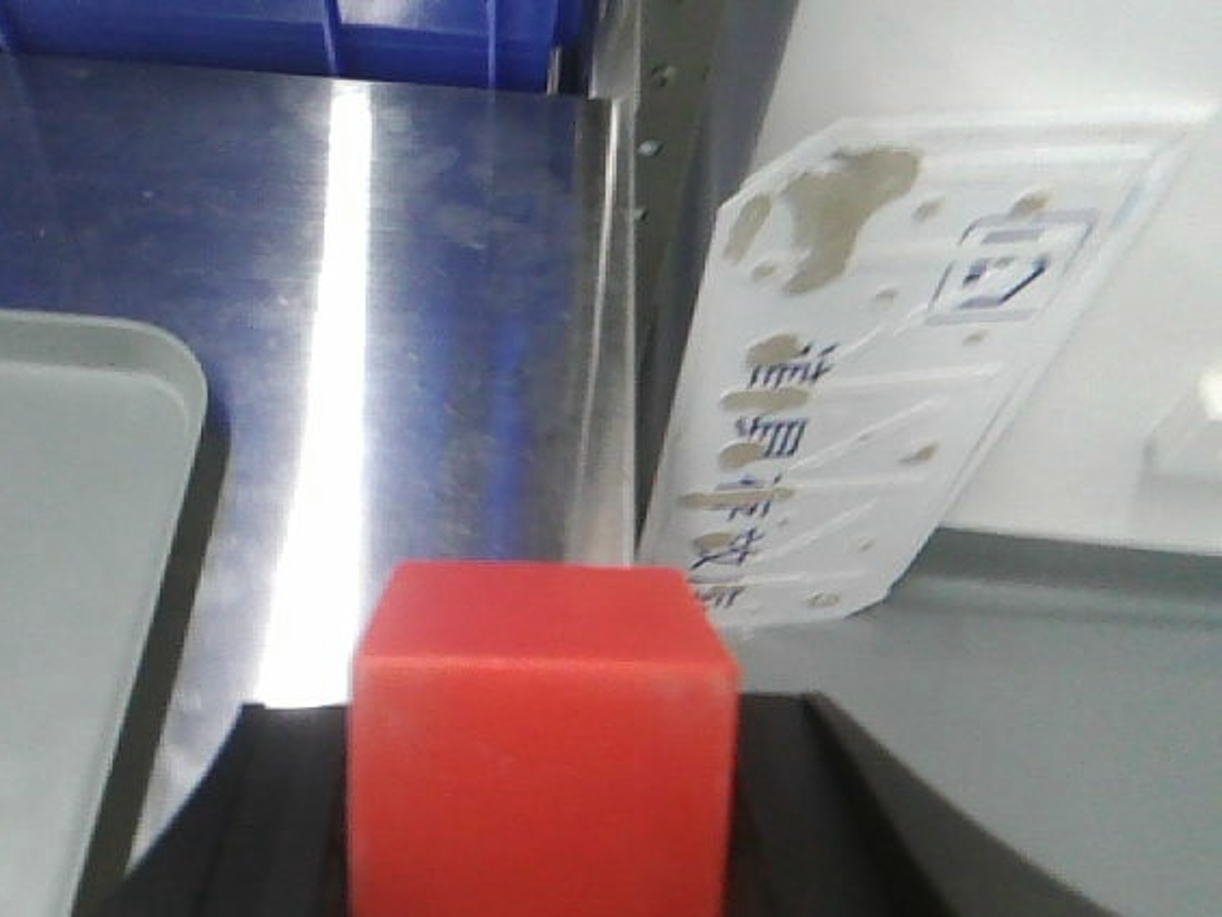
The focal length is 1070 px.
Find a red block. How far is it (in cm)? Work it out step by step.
Position in the image: (541, 751)
Edges: (350, 781), (728, 794)
Size in the image = √((728 - 350)² + (794 - 781)²) = 378 px
Actual size ≈ 3.3 cm
Depth = focal length × actual size / size in the image = 1070 × 3.3 / 378 = 9.3 cm
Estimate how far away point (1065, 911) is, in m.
0.074
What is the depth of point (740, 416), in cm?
88.6
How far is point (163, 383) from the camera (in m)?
0.333
